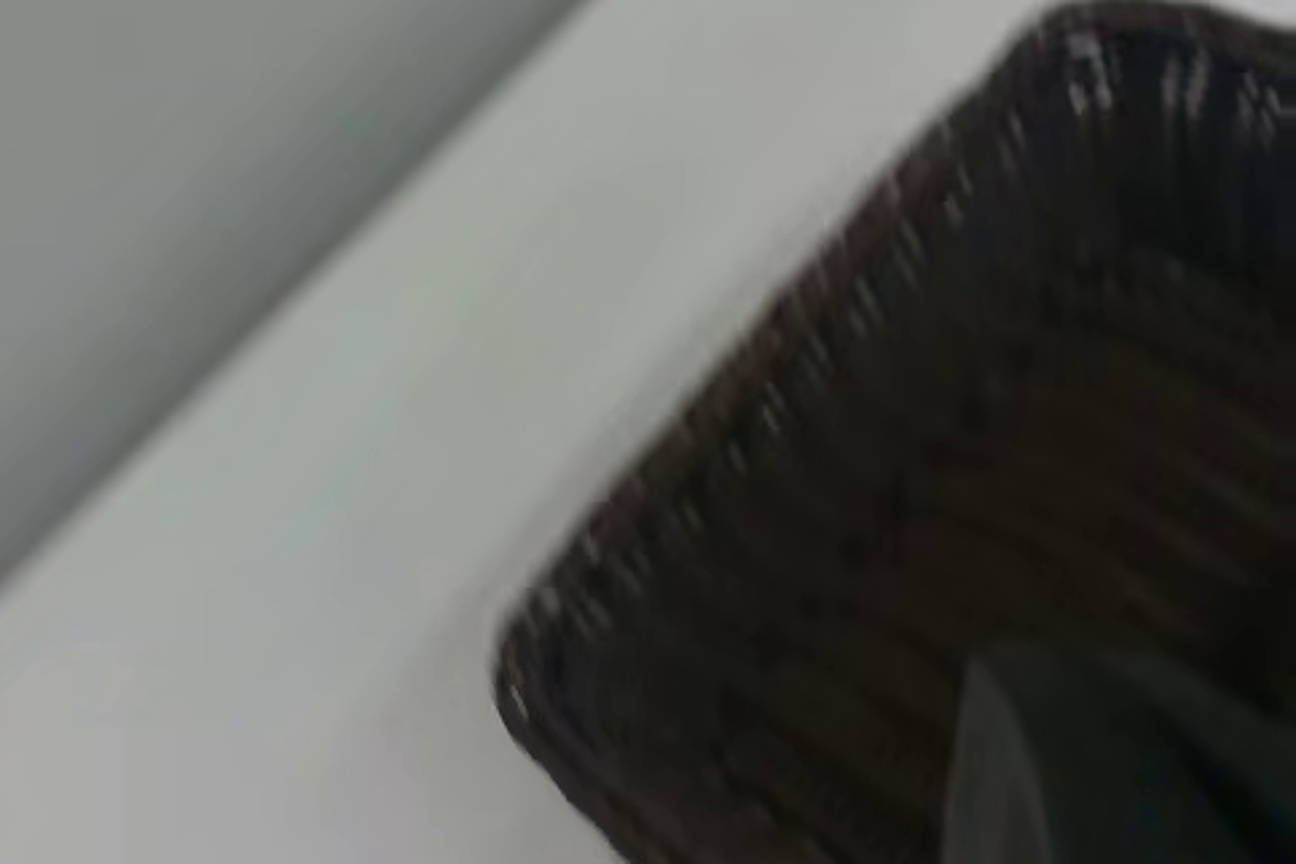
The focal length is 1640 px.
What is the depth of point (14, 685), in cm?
69.0
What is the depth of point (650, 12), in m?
0.752
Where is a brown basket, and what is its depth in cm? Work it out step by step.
Pixel: (1007, 425)
Edges: (793, 285), (1162, 651)
Size in pixels = sqrt((1162 - 793)^2 + (651 - 285)^2) = 520 px
Real size ≈ 16.3 cm
Depth = focal length * real size / size in pixels = 1640 * 16.3 / 520 = 51.4 cm
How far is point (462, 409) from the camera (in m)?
0.666
